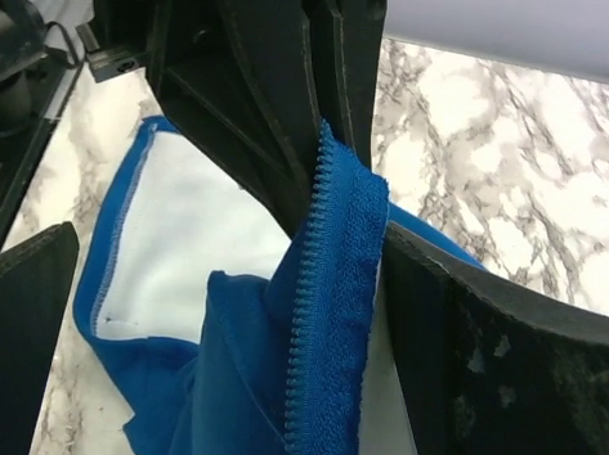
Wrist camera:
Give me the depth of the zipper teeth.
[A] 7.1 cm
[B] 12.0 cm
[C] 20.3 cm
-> [B] 12.0 cm
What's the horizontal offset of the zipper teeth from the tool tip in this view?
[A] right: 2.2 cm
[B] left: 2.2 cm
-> [A] right: 2.2 cm
